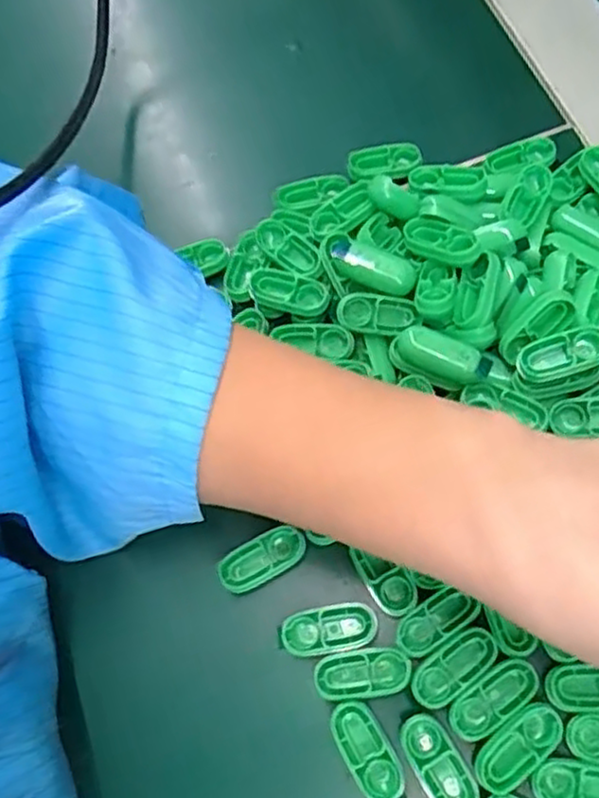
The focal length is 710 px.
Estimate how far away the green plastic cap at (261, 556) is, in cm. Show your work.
Opposite edges: (221, 582), (304, 535)
Real size ~ 3.6 cm
Size in the image = sqrt((304 - 221)**2 + (582 - 535)**2) = 95 px
Distance from the camera = focal length * real size / size in the image = 710 * 3.6 / 95 = 26.9 cm
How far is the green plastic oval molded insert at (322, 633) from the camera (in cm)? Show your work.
Opposite edges: (279, 639), (377, 621)
Real size ~ 3.7 cm
Size in the image = sqrt((377 - 279)**2 + (639 - 621)**2) = 100 px
Distance from the camera = focal length * real size / size in the image = 710 * 3.7 / 100 = 26.3 cm
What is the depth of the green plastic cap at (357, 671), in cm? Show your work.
Opposite edges: (314, 681), (412, 667)
Real size ~ 3.5 cm
Size in the image = sqrt((412 - 314)**2 + (681 - 667)**2) = 99 px
Distance from the camera = focal length * real size / size in the image = 710 * 3.5 / 99 = 25.1 cm
